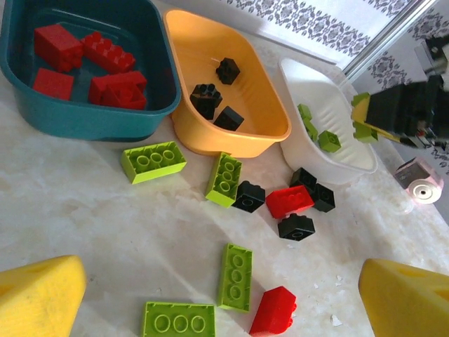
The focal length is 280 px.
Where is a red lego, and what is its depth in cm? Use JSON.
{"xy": [57, 45], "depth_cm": 30.3}
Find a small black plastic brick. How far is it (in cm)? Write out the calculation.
Pixel: (250, 199)
Edge pixels: (237, 192), (264, 202)
Apparent size = sqrt((264 - 237)^2 + (202 - 192)^2) = 29 px
True size ≈ 3.5 cm
Distance from the camera = focal length * true size / apparent size = 280 * 3.5 / 29 = 33.8 cm
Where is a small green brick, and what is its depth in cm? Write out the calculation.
Pixel: (234, 288)
Edge pixels: (233, 309), (238, 246)
Apparent size = sqrt((238 - 233)^2 + (309 - 246)^2) = 63 px
True size ≈ 6.3 cm
Distance from the camera = focal length * true size / apparent size = 280 * 6.3 / 63 = 28.0 cm
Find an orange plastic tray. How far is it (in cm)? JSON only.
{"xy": [201, 41], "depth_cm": 46.6}
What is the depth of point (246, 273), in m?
0.289
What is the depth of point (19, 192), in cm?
23.8
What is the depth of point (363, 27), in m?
0.763
